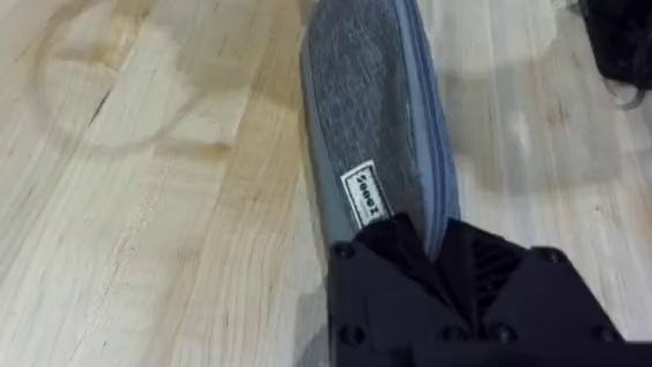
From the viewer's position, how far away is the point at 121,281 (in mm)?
220

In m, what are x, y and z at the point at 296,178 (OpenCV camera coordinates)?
(-0.019, -0.003, 0.270)

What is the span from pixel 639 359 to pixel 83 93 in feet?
1.02

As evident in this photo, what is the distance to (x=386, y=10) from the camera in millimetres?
211

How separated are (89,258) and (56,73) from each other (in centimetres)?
14.0

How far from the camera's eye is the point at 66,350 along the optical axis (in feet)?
0.65

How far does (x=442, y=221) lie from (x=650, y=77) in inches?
12.88

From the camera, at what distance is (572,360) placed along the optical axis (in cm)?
10.0

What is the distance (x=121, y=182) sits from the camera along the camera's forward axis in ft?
0.82

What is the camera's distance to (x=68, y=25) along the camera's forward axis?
12.02 inches

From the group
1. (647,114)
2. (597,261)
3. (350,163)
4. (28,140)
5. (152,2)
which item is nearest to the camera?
(350,163)

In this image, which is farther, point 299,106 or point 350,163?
point 299,106

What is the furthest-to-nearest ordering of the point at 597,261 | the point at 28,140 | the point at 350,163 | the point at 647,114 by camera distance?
the point at 647,114, the point at 597,261, the point at 28,140, the point at 350,163

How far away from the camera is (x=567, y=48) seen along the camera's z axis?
1.275 feet

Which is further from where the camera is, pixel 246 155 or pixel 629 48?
pixel 629 48

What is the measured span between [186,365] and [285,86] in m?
0.20

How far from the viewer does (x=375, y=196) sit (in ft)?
0.66

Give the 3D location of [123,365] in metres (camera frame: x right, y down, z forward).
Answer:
(-0.098, 0.088, 0.199)

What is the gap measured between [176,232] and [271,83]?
0.13 m

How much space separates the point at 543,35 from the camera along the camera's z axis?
0.39 m

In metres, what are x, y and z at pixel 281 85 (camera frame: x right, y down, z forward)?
(-0.033, -0.072, 0.309)

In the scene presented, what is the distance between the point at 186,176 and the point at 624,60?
0.38 meters
